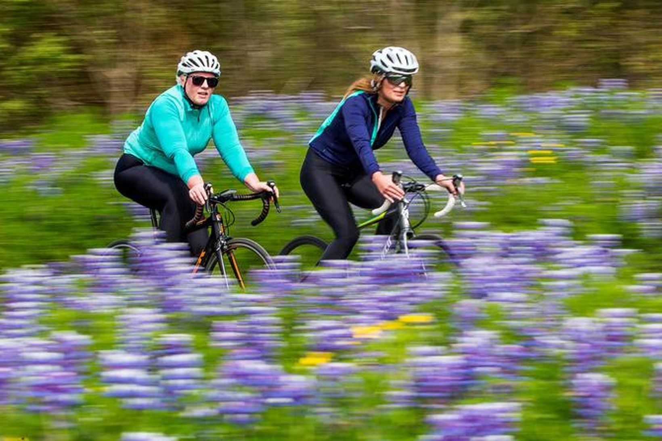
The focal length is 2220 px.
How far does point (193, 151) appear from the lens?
1512 centimetres

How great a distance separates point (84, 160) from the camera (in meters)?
20.8

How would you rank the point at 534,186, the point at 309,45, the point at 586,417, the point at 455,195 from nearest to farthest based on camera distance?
the point at 586,417
the point at 455,195
the point at 534,186
the point at 309,45

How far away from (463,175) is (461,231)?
4.64m

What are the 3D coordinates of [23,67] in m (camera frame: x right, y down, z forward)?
(-3.92, -1.95, 28.28)

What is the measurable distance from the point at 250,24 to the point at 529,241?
16700mm

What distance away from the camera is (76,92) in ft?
100

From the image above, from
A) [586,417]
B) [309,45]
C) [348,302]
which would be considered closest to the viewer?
[586,417]

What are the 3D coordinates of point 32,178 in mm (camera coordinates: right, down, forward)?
(-2656, -370, 19766)

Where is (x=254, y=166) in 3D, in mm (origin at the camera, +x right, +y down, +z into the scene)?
(-682, -485, 19875)

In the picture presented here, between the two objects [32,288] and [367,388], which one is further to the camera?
[32,288]

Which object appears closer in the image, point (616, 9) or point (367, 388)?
point (367, 388)

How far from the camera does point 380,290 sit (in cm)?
1212

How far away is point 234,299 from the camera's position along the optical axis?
38.9ft

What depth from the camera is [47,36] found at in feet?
92.5

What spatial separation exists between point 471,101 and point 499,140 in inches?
211

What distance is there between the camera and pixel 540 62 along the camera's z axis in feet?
101

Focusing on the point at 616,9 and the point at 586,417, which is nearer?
the point at 586,417

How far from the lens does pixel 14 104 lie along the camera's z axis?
28.5 m

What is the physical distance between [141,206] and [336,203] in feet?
14.0

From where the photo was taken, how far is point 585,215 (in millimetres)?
16703

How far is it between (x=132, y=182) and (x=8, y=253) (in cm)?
287

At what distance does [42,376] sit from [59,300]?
2.25 metres
